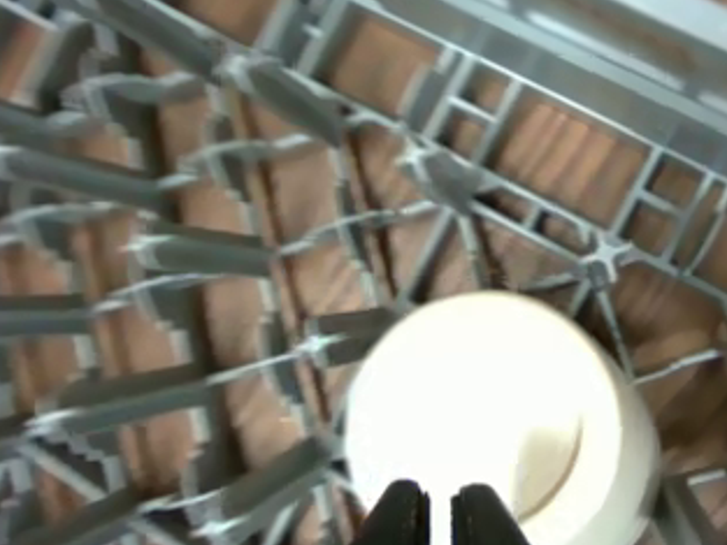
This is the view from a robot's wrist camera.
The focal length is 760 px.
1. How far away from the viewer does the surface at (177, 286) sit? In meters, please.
roughly 0.286 m
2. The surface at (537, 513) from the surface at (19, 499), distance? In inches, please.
roughly 8.8 in
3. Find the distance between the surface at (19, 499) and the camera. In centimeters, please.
roughly 29.4 cm
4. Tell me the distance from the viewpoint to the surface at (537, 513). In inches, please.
roughly 5.6 in
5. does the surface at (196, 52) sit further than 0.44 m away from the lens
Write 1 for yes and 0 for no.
0
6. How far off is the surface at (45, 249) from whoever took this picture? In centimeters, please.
roughly 28.7 cm
